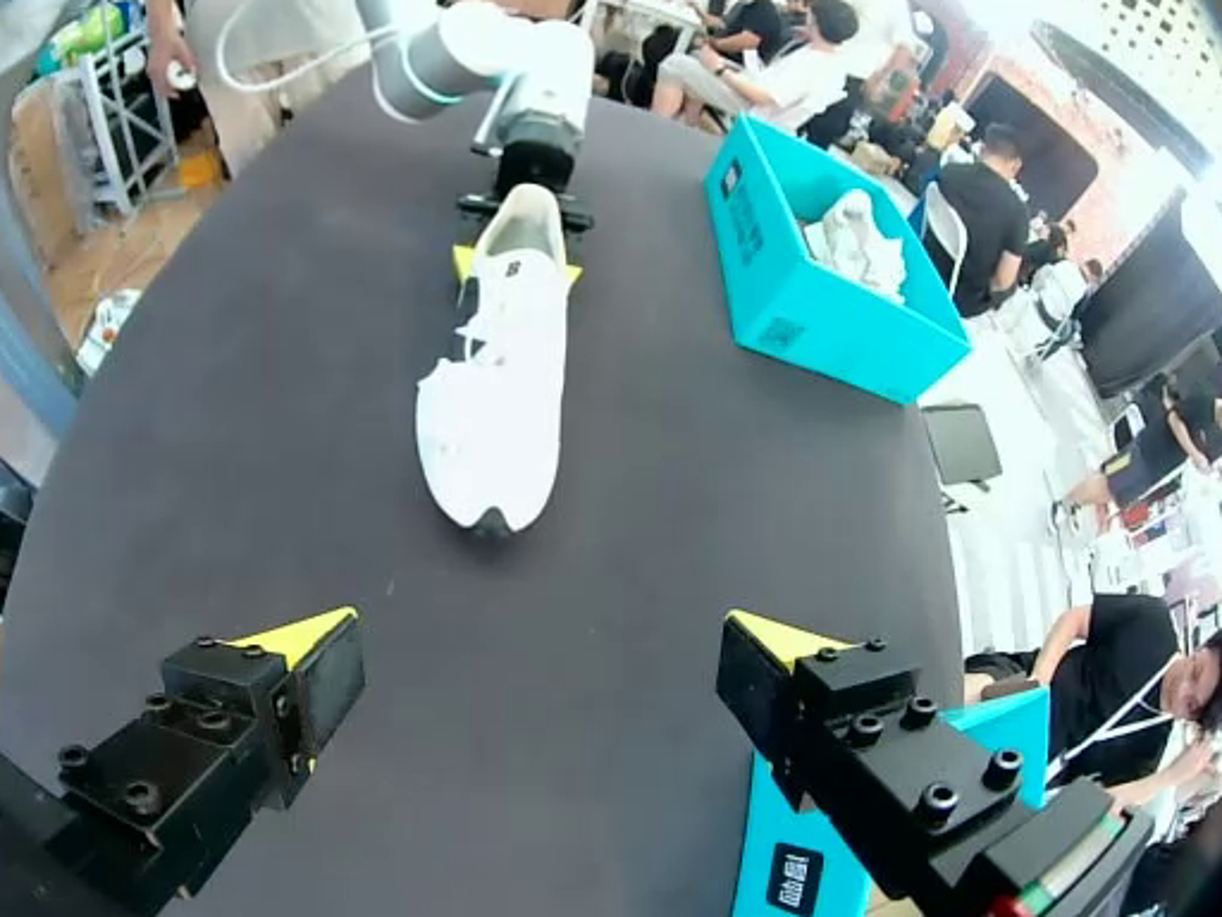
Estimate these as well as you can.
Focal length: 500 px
Input: If something were placed exactly halfway between the shoe at (490, 399) and the shoebox at (798, 314), would it appear to the left of the shoe at (490, 399)?
Options: no | yes
Output: no
Input: If this image were rotated 180 degrees, on which side of the shoebox at (798, 314) would the shoe at (490, 399) be, left or right?
Options: right | left
Output: right
